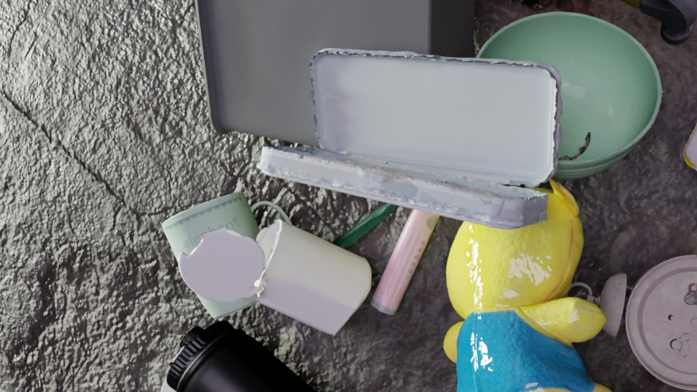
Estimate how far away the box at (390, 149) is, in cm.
52.6
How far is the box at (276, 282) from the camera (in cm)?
63.4
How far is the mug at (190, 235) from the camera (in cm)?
69.8
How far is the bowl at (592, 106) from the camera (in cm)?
60.0
